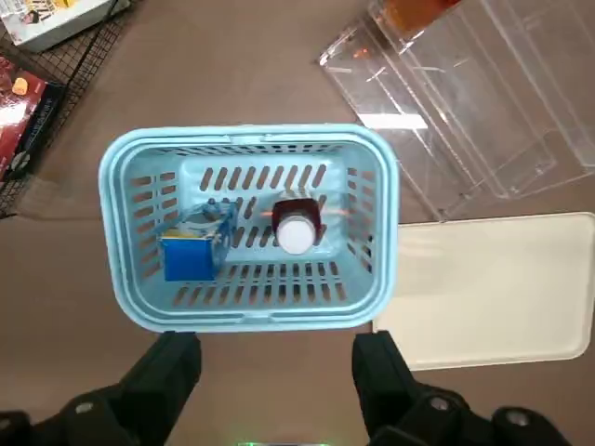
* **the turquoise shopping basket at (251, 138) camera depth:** 384 millimeters
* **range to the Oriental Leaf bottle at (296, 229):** 372 millimeters
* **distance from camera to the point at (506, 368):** 641 millimeters
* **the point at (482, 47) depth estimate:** 527 millimeters
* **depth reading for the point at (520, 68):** 534 millimeters
